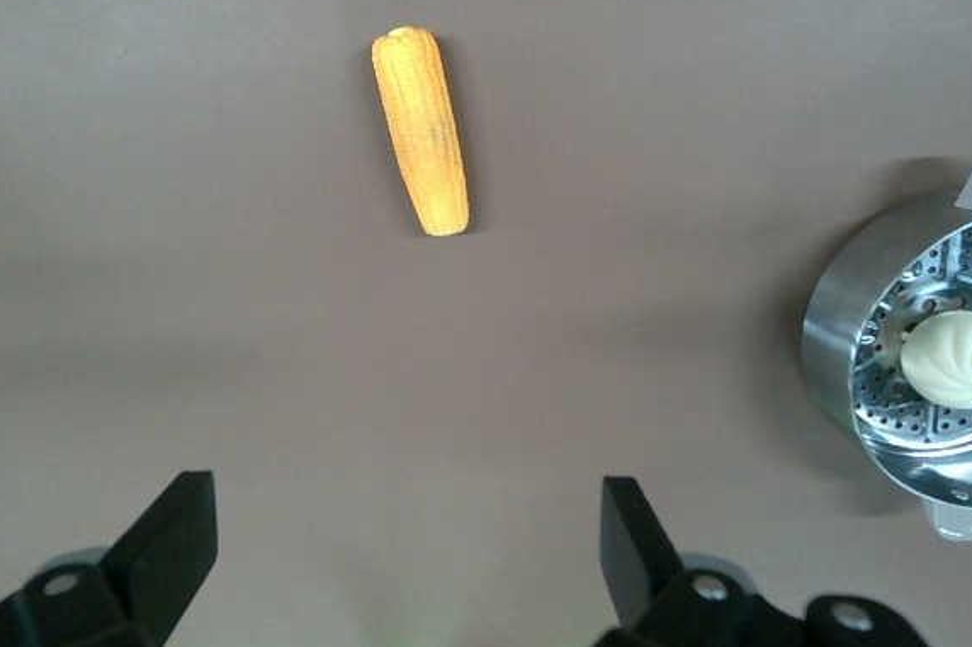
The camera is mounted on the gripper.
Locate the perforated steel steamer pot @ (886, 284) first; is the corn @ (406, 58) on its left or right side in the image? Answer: Left
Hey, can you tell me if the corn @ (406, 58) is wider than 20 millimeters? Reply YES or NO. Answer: YES
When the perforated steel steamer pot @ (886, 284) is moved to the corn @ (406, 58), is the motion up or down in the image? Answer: Up
